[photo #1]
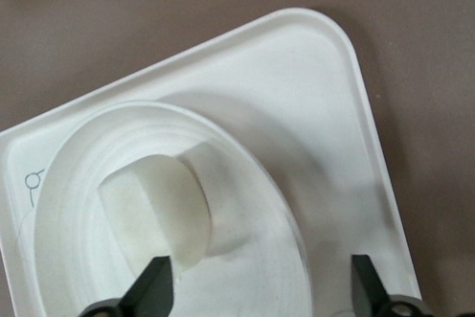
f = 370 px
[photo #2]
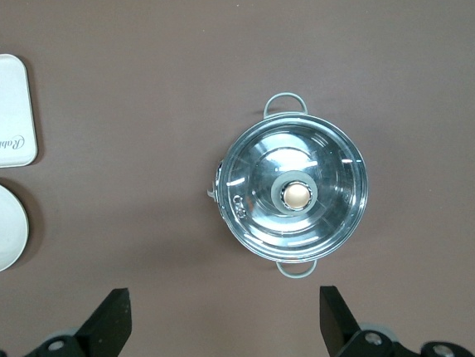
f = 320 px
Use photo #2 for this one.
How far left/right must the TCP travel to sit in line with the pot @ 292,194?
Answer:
right 80 mm
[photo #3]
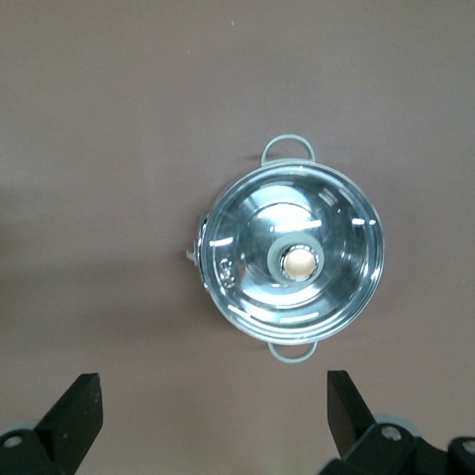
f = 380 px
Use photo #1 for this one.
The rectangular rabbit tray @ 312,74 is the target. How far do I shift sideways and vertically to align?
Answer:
right 25 mm, then up 86 mm
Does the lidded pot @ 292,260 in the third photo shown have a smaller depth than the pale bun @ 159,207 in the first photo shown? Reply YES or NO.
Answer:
NO
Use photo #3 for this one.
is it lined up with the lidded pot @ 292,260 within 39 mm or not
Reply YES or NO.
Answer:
NO
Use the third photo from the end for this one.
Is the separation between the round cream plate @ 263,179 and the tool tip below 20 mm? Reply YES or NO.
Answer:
NO
